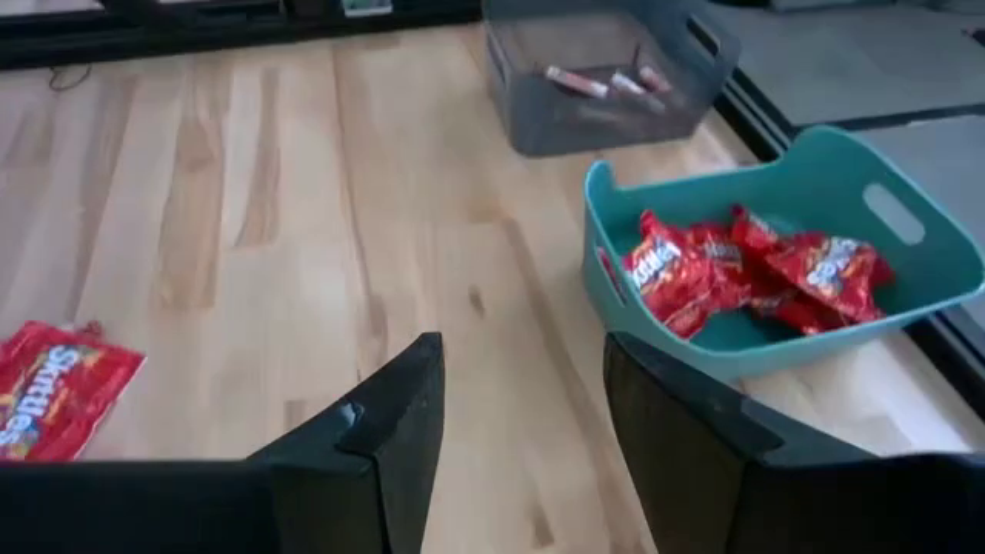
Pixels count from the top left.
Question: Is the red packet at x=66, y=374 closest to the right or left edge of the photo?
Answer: left

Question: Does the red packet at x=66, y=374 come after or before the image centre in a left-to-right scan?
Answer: before

